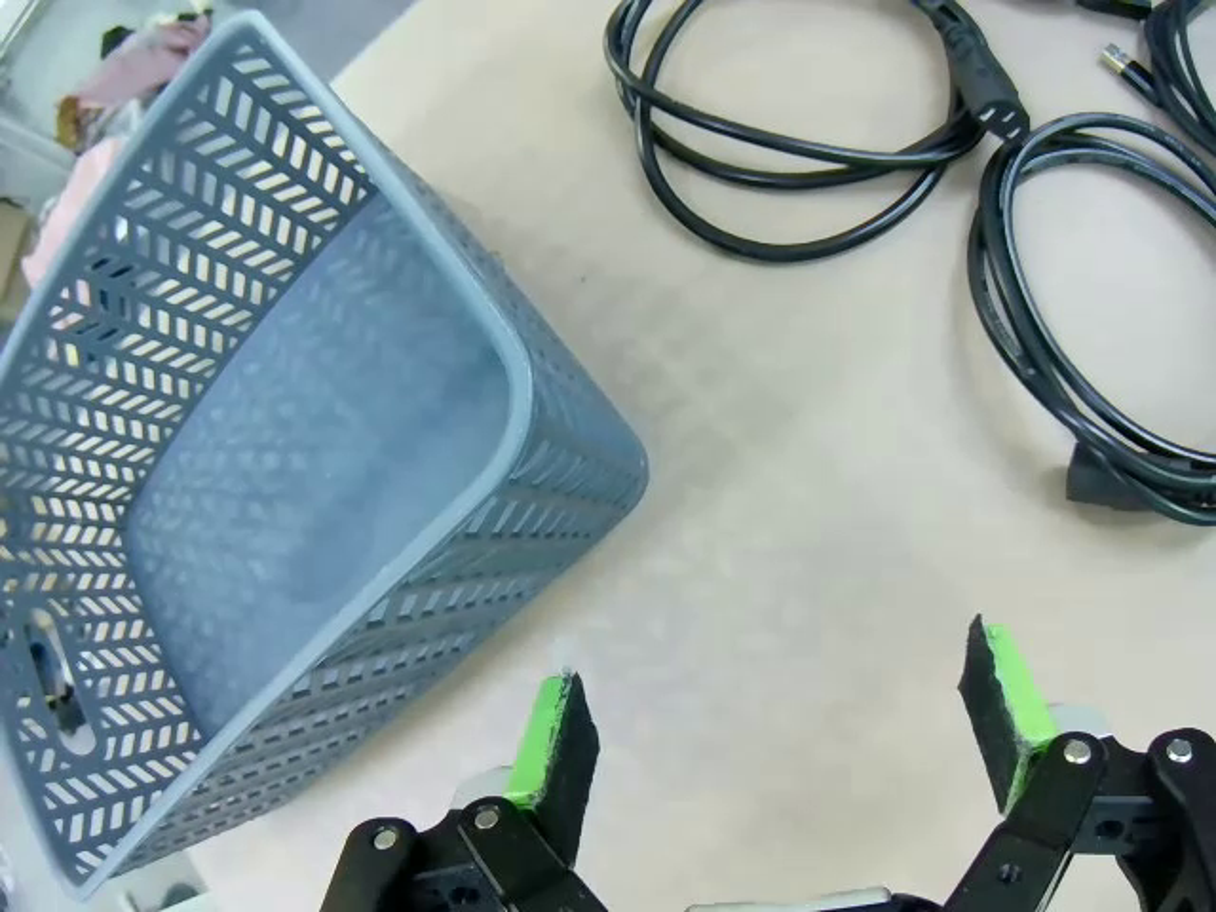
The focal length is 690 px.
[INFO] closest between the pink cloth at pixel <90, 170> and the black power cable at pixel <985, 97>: the black power cable
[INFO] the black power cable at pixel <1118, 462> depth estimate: 173 millimeters
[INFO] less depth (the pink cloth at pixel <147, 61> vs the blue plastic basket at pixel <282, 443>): the blue plastic basket
